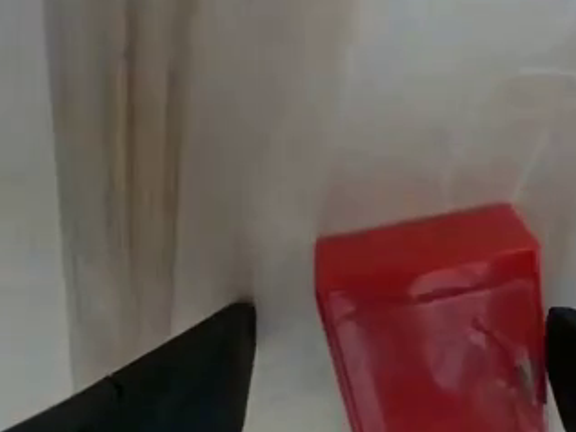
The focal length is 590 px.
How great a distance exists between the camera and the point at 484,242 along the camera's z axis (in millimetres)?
95

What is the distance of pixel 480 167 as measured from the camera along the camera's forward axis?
101 millimetres

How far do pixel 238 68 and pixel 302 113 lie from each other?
1.2 cm

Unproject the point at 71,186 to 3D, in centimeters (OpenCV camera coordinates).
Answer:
(-3.7, -0.5, 10.6)

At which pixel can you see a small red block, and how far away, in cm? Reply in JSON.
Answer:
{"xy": [436, 363], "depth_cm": 9.9}

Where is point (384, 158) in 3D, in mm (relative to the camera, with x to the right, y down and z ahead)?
(17, -10, 101)

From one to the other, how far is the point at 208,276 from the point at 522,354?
2.28 inches

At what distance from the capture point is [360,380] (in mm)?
101

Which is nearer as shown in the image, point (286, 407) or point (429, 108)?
point (429, 108)

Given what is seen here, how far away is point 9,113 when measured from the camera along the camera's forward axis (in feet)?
0.33

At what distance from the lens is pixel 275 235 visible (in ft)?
0.35

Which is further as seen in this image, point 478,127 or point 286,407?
point 286,407

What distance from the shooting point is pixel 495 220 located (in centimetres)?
9.9

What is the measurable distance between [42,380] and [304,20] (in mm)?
88

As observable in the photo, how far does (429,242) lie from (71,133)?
2.44 inches

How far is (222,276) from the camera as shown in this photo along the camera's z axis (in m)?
0.11

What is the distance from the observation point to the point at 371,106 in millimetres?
98
